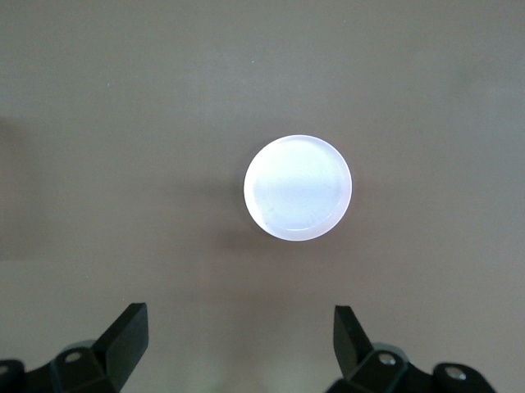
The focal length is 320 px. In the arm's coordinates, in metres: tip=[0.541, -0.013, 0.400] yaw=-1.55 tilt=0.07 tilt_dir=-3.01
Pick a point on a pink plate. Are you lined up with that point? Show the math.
Pink plate: pixel (298, 187)
Spot straight below the gripper: (254, 190)
Error right in the image ≈ 0.077 m
Error up in the image ≈ 0.005 m
Image right, in the arm's axes = (cos(yaw), sin(yaw)) = (cos(-1.55), sin(-1.55)) = (0.021, -1.000)
Image up, in the arm's axes = (-sin(yaw), cos(yaw)) = (1.000, 0.021)
Move = error right × image right + error up × image up = 0.077 × (0.021, -1.000) + 0.005 × (1.000, 0.021) = (0.007, -0.077) m
Target = tip + move = (0.541, -0.013) + (0.007, -0.077) = (0.548, -0.090) m
Distance to move = √(0.007² + (-0.077)²) = 0.077 m
Lined up (within 0.02 m)? 0.077 ≥ 0.02, so no
